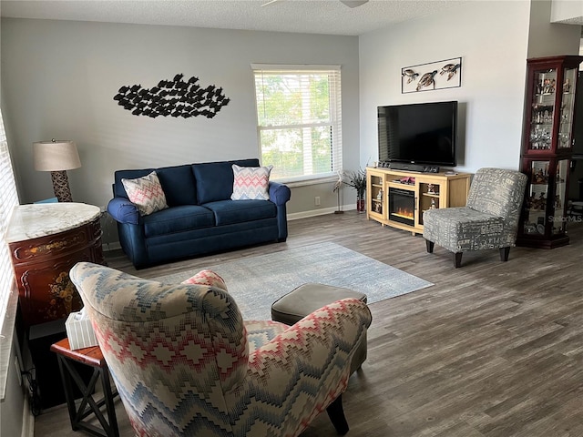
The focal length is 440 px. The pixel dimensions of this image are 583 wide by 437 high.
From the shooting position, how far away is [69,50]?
4551 mm

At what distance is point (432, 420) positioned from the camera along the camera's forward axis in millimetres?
2025

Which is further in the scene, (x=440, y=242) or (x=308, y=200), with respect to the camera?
(x=308, y=200)

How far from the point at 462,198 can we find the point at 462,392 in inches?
120

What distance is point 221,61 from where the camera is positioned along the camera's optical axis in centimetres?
532

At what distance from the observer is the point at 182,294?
1.10 m

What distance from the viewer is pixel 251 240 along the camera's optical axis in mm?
4820

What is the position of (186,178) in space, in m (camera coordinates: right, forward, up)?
(-1.21, 5.00, 0.45)

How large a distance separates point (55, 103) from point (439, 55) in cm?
426

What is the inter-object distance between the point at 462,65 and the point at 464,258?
2.15m

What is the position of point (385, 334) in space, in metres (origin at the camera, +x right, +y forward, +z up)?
(0.61, 2.82, -0.75)

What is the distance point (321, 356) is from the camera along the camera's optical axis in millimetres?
1562

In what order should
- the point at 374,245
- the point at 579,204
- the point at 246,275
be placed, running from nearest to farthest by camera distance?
the point at 246,275, the point at 374,245, the point at 579,204

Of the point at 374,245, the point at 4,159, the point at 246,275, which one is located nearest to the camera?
the point at 4,159

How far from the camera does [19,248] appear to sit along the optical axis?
2.19 m

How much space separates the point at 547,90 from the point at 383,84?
222 centimetres

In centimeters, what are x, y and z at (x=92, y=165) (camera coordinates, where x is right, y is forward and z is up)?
(-220, 483, 59)

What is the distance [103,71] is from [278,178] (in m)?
2.48

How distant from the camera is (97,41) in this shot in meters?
4.66

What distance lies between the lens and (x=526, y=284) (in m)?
3.49

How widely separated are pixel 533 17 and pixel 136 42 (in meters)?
4.05

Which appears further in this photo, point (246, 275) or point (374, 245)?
point (374, 245)

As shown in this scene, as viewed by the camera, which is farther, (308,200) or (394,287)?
(308,200)
